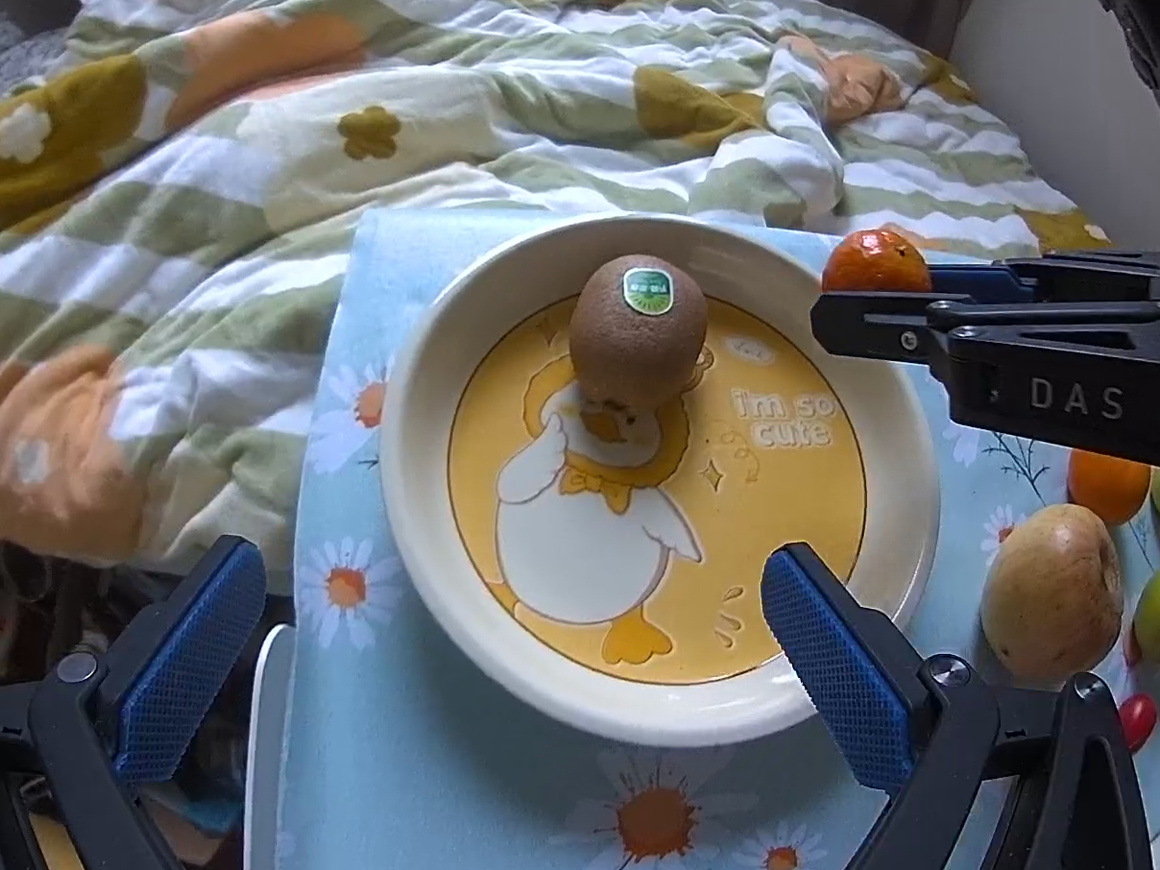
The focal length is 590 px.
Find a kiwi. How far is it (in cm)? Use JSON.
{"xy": [640, 316], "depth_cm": 20.0}
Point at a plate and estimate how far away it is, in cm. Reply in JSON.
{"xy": [587, 550], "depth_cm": 19.2}
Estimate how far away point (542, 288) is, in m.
0.236
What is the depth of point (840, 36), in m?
0.861
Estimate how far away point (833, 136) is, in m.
0.689
